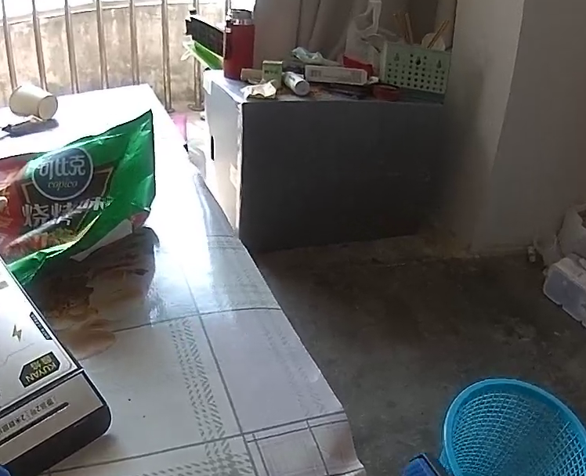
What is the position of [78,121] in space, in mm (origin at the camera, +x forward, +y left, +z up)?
(786, 368, 221)

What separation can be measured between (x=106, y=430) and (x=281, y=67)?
106.0cm

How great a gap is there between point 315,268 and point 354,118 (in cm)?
38.6

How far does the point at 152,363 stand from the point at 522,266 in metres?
1.367

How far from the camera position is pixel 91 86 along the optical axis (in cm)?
213.5

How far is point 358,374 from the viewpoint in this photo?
3.030 feet

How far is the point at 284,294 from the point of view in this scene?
112.0cm

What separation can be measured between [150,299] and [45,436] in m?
0.132

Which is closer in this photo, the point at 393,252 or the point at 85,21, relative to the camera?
the point at 393,252

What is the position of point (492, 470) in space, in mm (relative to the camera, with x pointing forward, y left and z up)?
(676, -343, -355)

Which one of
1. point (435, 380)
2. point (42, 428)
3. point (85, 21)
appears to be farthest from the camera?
point (85, 21)

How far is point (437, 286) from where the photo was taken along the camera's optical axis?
1219 mm

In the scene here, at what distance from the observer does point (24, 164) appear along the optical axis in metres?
0.414

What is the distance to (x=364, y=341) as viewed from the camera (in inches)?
39.75

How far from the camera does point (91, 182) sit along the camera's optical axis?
415mm

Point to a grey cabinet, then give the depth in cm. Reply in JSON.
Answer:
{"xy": [327, 158], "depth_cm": 116.6}

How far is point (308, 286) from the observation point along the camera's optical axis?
1.154m

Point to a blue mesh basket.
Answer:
(518, 455)

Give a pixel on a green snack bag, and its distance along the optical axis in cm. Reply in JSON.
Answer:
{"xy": [74, 189], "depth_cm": 40.8}

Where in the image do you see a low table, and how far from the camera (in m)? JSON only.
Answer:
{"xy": [208, 378], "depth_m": 0.256}

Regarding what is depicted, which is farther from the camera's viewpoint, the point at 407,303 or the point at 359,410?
the point at 407,303
